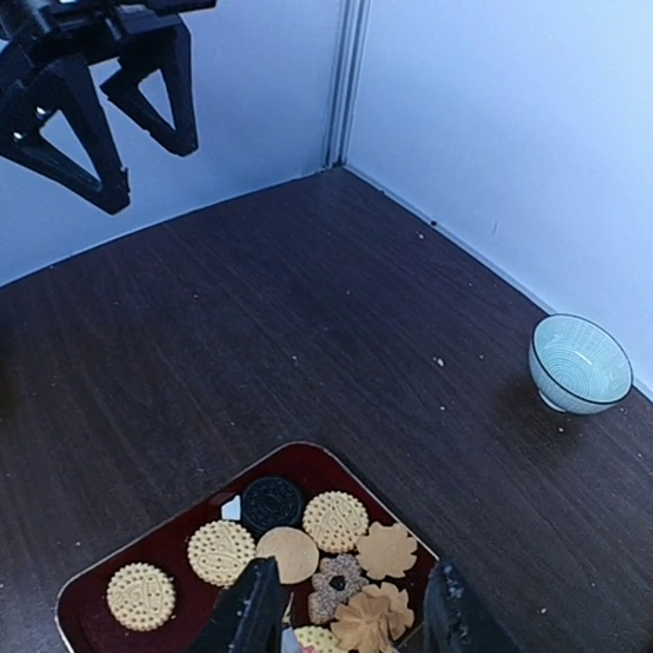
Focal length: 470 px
### Which way should a virtual pan shift the view, left or right, so that the dark red tray at (94, 638) drifts toward the edge?
right

### Compared with the spot now at the image centre, does the dark red tray at (94, 638) slip out of the picture earlier or later when the camera turns right?
earlier

